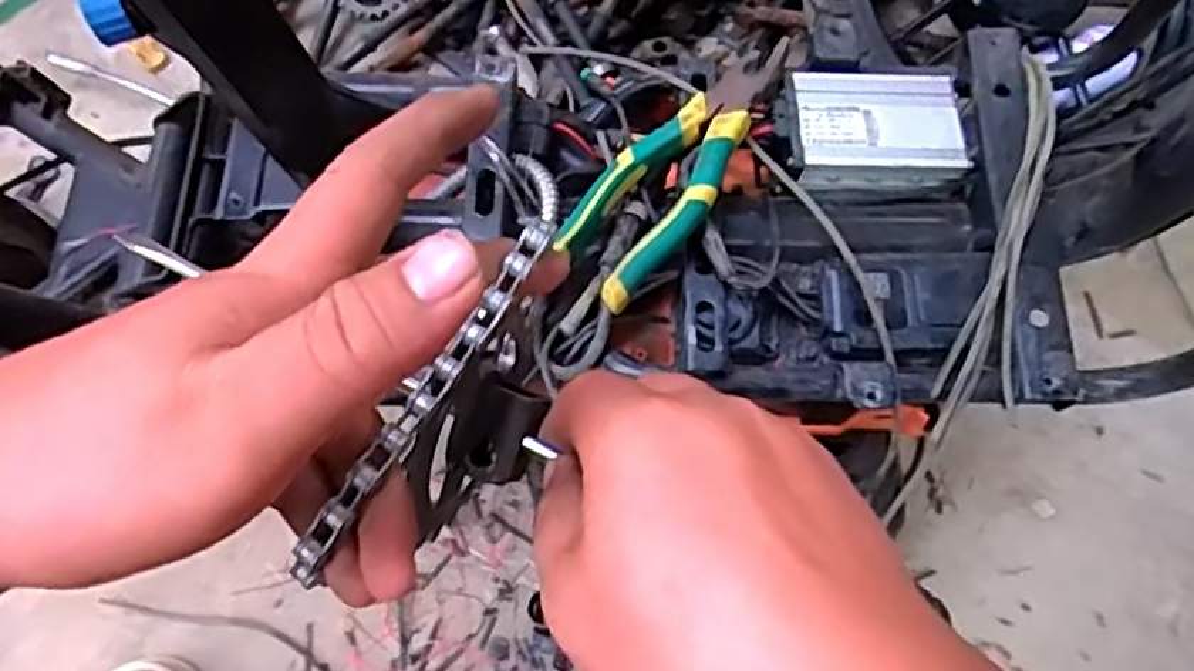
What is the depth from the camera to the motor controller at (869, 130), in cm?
53.2
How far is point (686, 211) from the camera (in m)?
0.484
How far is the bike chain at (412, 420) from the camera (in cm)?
25.9
